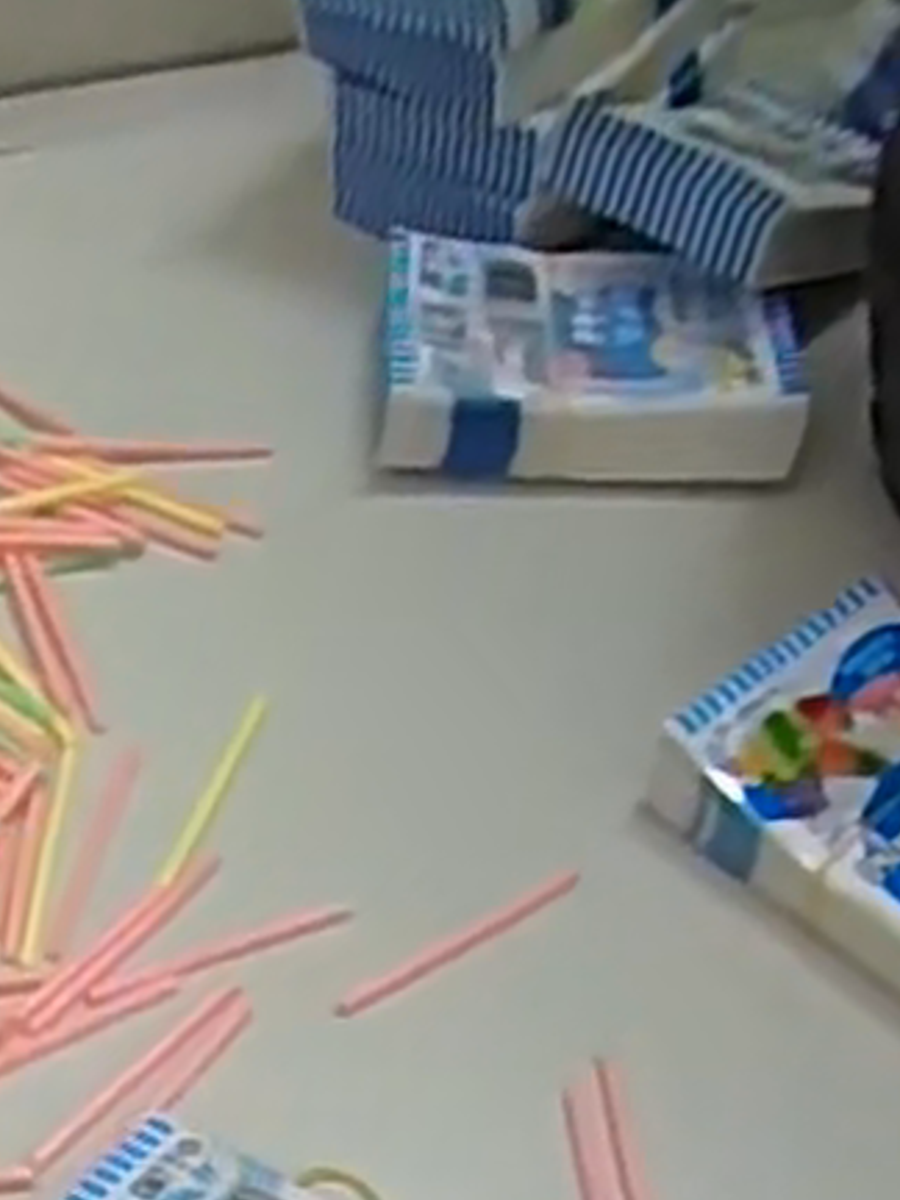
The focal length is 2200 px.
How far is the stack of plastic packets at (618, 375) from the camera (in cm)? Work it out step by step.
Endpoints: (381, 353), (809, 388)
Physical size ≈ 11.4 cm
Size in pixels = √((809 − 381)² + (388 − 353)²) = 429 px
Depth = focal length × physical size / size in pixels = 2200 × 11.4 / 429 = 58.5 cm
